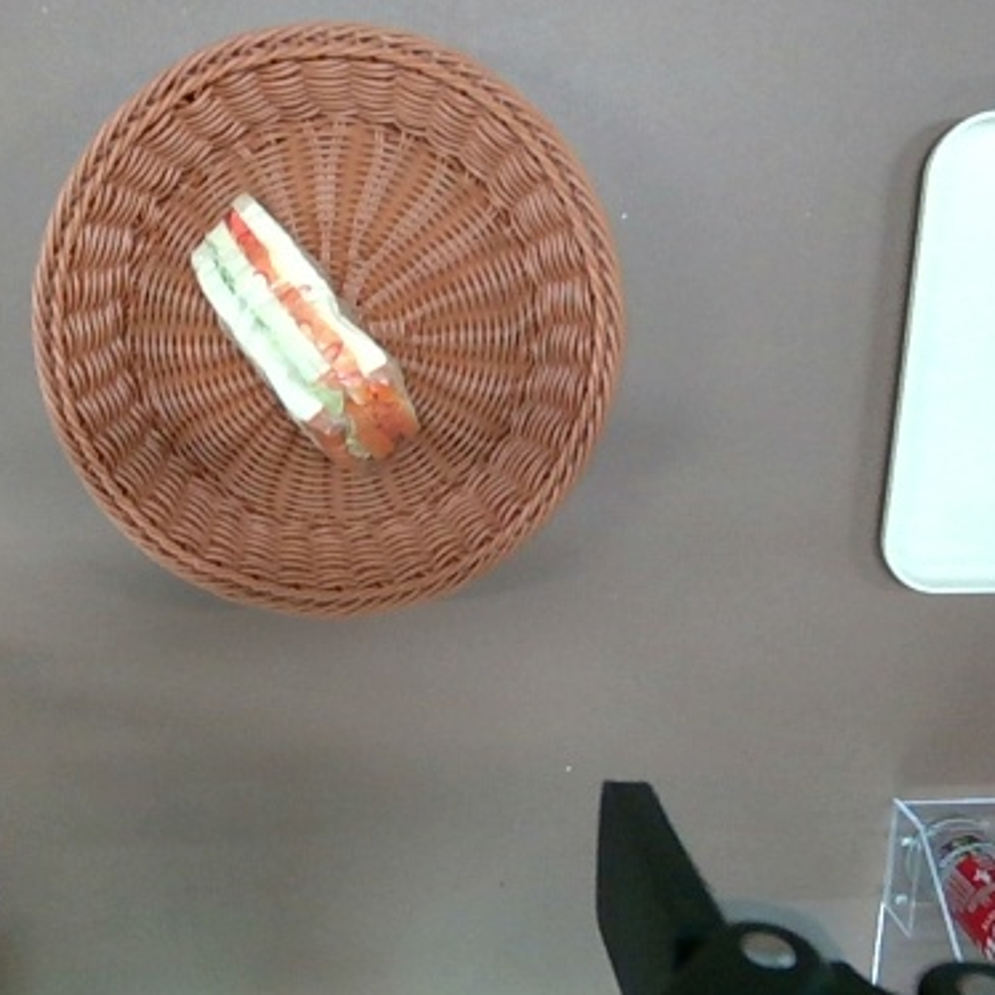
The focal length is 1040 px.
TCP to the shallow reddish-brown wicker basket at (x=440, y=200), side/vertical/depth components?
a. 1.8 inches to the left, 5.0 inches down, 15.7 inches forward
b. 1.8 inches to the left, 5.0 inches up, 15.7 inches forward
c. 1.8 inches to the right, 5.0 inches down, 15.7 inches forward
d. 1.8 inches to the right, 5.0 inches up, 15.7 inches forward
d.
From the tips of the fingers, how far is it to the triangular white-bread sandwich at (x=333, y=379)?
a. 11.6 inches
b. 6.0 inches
a.
